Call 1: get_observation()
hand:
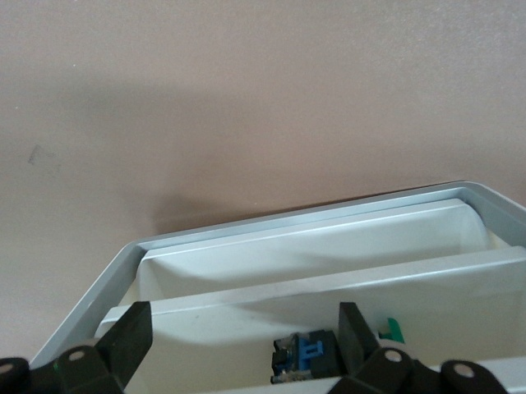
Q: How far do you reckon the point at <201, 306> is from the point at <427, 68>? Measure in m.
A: roughly 0.212m
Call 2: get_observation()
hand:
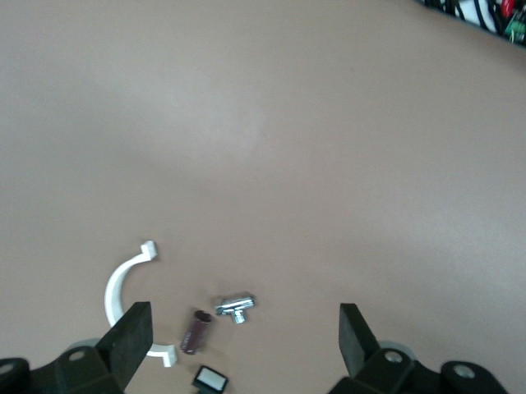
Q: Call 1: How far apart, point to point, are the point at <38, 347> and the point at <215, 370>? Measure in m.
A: roughly 0.265m
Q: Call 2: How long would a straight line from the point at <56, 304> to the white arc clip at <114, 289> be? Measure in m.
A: roughly 0.124m
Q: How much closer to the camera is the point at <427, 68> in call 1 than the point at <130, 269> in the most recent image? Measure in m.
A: 0.307m
